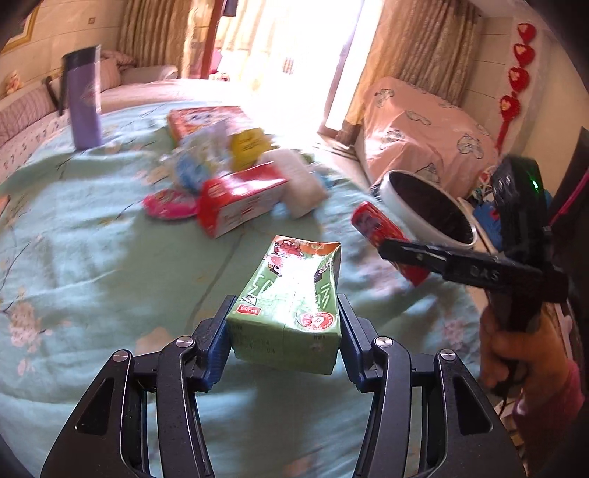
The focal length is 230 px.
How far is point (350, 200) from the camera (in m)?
0.295
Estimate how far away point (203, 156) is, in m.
0.208
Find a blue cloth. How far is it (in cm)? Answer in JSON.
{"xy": [97, 278], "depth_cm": 14.3}
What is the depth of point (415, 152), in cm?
104.8
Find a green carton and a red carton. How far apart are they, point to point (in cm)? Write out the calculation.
Green carton: pixel (283, 322), depth ≈ 8.8 cm
Red carton: pixel (236, 198), depth ≈ 18.4 cm
Difference across the image ≈ 7.9 cm
Depth difference = 18.4 - 8.8 = 9.6 cm
Total distance = √(difference across the image² + depth difference²) = √(7.9² + 9.6²) = 12.4 cm
